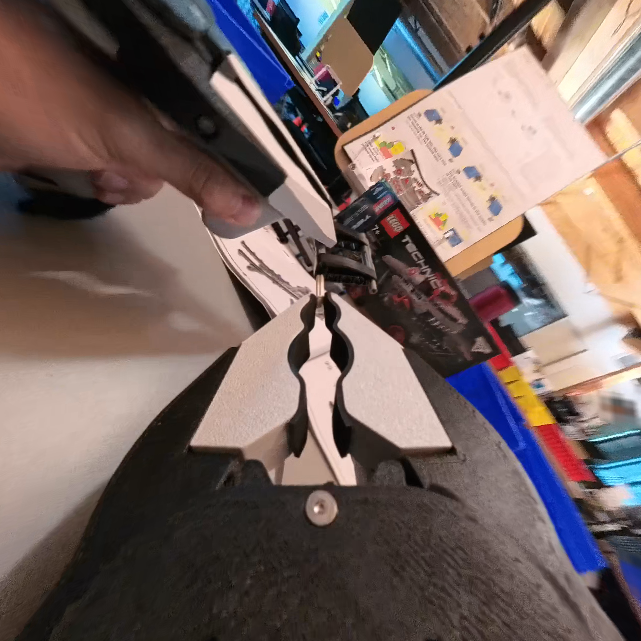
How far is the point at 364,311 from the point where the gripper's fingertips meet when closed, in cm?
29.2

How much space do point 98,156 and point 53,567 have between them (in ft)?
0.46

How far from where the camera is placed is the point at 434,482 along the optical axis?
0.187ft

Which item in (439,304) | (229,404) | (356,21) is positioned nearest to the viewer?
(229,404)

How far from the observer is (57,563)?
88mm

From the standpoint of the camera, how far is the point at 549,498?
1.469ft

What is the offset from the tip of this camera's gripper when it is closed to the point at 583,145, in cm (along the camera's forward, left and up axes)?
(36.9, -51.0, 32.6)

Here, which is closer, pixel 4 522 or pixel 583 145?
pixel 4 522

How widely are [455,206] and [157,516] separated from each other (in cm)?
58.3

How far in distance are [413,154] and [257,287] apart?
448 mm

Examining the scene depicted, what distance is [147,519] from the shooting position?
5.1cm

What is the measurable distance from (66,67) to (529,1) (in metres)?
1.08

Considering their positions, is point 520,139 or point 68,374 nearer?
point 68,374

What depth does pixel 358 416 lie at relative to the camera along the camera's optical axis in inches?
2.79

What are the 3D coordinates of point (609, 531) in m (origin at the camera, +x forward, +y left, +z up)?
(2.423, -2.601, -1.903)

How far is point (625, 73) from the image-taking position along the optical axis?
2166 millimetres

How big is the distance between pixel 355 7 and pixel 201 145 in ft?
7.38

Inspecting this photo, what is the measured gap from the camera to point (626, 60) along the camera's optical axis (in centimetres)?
208.7

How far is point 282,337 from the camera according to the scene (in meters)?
0.10

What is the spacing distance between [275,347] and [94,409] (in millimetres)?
88

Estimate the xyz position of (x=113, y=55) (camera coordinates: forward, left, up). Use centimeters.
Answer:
(7.9, 6.1, 7.8)

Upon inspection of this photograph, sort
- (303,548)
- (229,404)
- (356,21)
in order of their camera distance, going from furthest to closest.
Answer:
(356,21)
(229,404)
(303,548)

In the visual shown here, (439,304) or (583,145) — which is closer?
(439,304)

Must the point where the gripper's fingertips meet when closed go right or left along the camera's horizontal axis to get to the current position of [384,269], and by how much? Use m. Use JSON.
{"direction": "right", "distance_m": 0.097}

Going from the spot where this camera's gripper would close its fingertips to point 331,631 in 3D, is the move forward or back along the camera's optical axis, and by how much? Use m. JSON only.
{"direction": "back", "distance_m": 0.116}

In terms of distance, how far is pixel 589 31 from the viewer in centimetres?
238.4

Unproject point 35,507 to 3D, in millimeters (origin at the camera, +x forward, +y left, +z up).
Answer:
(90, 95, -63)
